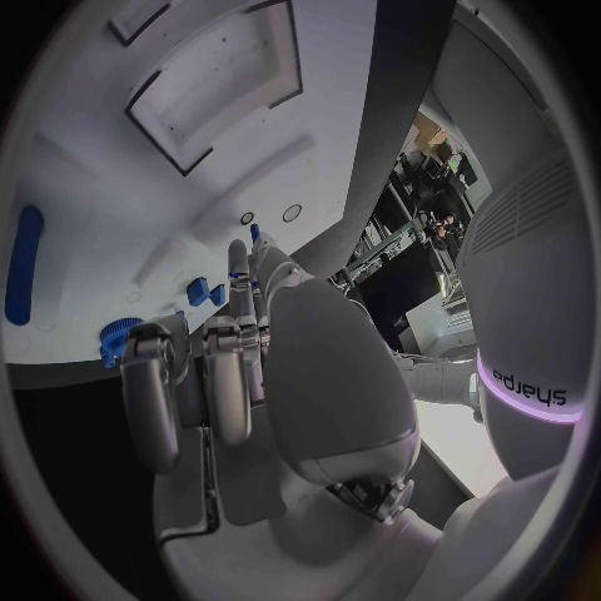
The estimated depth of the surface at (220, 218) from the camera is 120 millimeters.
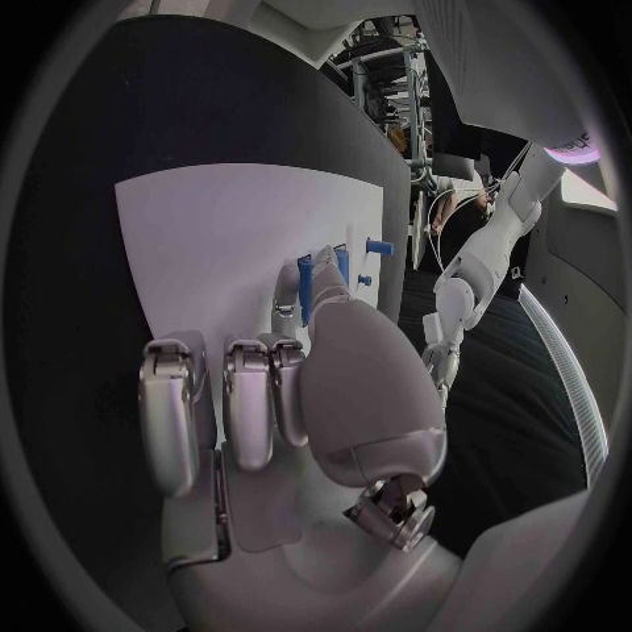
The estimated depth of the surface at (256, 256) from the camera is 125 millimeters.
